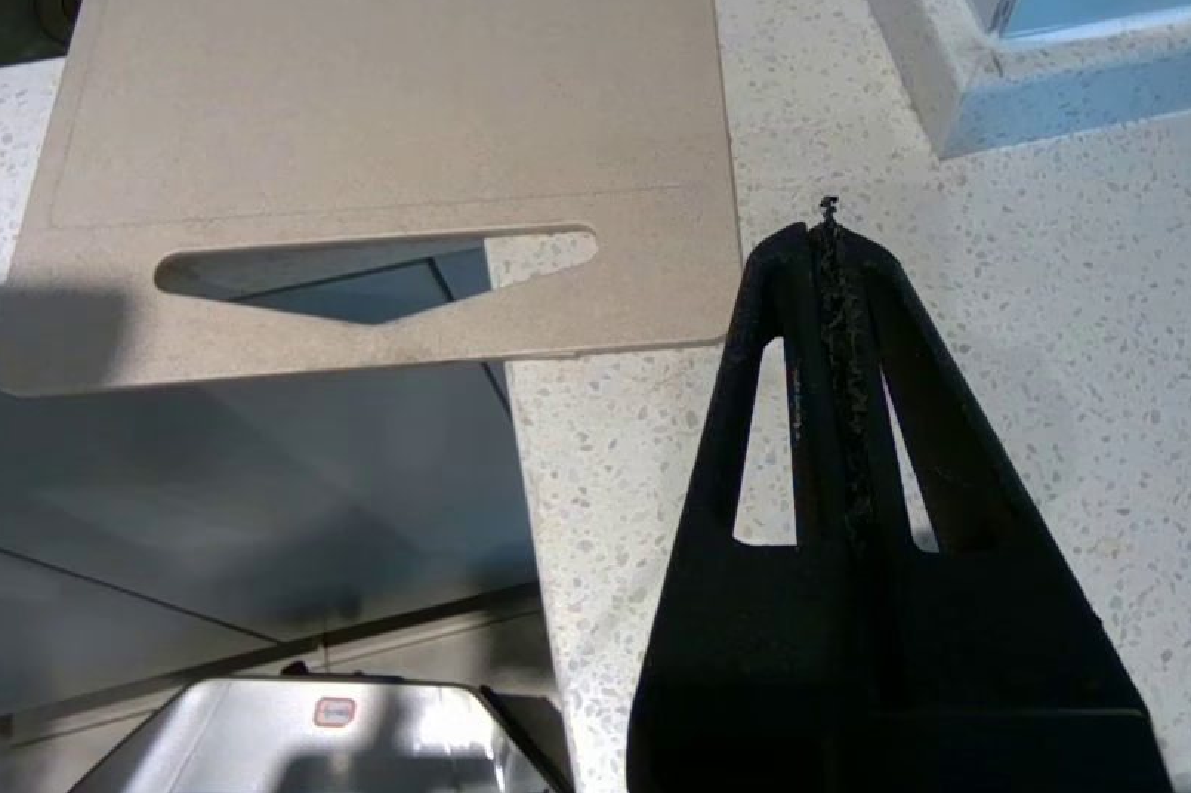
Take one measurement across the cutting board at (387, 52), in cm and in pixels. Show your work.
Physical span ≈ 25.1 cm
Endpoints: (64, 77), (713, 27)
Span in the image = √((713 - 64)² + (77 - 27)²) = 651 px
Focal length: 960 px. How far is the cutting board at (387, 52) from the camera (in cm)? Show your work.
Depth = focal length × physical span / span in the image = 960 × 25.1 / 651 = 37.0 cm
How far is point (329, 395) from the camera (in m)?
0.434
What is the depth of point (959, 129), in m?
0.350
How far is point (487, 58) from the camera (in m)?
0.375
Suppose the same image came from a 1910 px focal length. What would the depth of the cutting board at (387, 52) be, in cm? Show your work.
Depth = focal length × physical span / span in the image = 1910 × 25.1 / 651 = 73.6 cm
